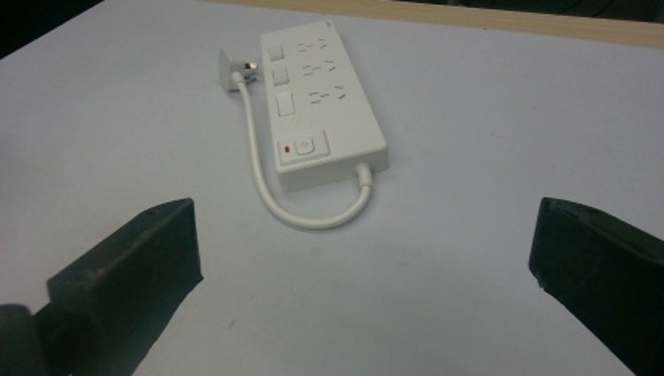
Checking: how far is the white plug seen at (235, 66) from my camera right now?
(A) 82.9 centimetres
(B) 129.4 centimetres
(C) 34.0 centimetres
(D) 53.1 centimetres
(C)
Checking: how far is the spot at (152, 108) from my camera right now?
(A) 16.9 centimetres
(B) 36.3 centimetres
(B)
Checking: how far is the white power strip seen at (326, 101) from my camera right now?
(A) 7.4 centimetres
(B) 14.7 centimetres
(C) 29.4 centimetres
(C)
